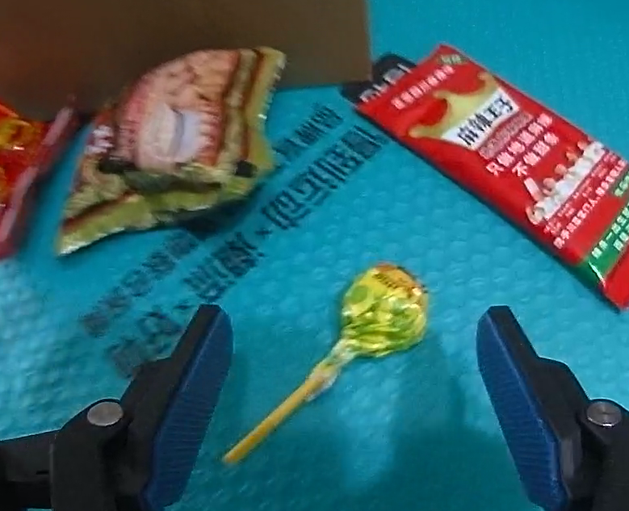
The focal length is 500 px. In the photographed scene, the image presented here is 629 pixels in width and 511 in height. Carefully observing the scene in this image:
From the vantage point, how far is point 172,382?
93 mm

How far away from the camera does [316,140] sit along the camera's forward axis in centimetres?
20.0

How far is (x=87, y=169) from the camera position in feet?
0.565

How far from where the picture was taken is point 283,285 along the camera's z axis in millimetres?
171

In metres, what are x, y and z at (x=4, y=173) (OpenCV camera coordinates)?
(-0.130, -0.029, 0.177)

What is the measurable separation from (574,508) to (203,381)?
7.7 centimetres

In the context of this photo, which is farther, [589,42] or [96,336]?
[589,42]

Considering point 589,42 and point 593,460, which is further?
point 589,42

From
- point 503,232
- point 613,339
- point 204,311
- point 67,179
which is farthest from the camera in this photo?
point 67,179

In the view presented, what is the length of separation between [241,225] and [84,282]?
68mm

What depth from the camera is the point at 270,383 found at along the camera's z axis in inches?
6.07

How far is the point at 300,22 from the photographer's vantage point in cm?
18.2

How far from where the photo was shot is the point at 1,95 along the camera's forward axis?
209 mm

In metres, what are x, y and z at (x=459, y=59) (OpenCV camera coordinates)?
(0.065, -0.088, 0.205)

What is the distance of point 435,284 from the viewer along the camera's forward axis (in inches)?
6.39

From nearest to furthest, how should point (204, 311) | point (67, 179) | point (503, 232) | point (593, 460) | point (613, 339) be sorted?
point (593, 460) → point (204, 311) → point (613, 339) → point (503, 232) → point (67, 179)

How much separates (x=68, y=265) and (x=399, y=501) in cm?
15.0

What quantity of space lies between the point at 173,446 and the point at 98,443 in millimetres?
15

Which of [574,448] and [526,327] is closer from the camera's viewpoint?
[574,448]

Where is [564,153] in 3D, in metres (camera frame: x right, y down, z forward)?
(0.094, -0.037, 0.169)

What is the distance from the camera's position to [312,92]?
0.214 metres

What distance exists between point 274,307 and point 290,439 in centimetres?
4.5

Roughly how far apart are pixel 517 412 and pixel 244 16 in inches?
6.57
